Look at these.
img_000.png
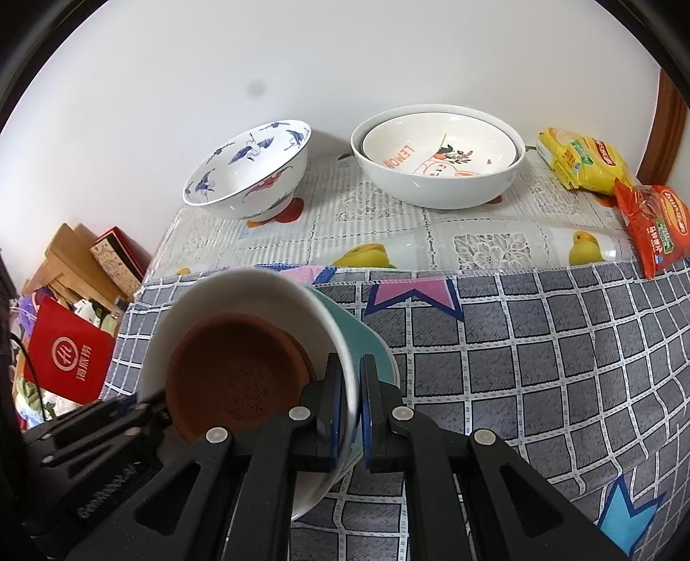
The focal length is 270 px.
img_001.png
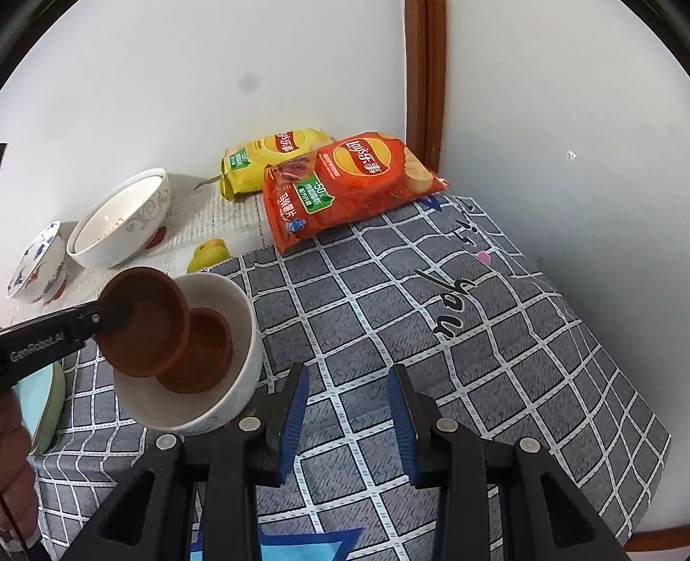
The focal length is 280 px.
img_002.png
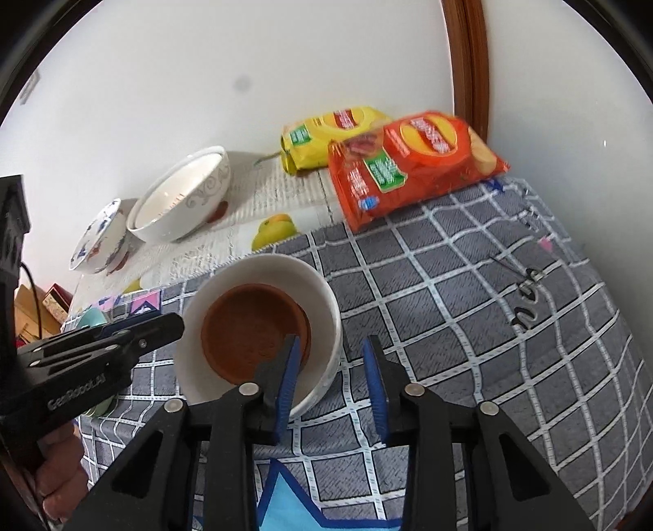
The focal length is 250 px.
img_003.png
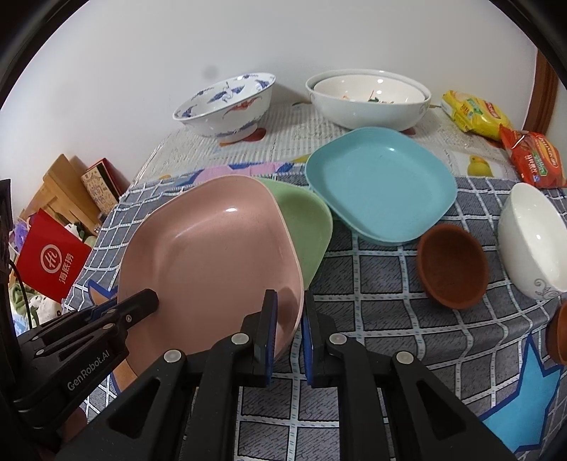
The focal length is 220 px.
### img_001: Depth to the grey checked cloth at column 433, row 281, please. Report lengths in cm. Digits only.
24.1

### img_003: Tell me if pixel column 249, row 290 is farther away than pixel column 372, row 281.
no

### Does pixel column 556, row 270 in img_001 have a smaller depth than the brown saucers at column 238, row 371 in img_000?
no

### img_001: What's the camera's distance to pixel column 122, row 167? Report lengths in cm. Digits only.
35.1

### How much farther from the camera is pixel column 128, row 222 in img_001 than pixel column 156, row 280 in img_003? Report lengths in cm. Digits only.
10.3

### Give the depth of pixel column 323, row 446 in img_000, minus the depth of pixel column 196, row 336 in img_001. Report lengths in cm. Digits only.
-12.2

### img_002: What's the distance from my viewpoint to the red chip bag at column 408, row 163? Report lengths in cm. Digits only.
22.2

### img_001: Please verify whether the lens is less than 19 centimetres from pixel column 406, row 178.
no

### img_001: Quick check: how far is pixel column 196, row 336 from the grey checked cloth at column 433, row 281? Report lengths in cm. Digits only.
20.3

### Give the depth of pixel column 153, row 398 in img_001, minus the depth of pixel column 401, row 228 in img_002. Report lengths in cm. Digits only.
-8.8

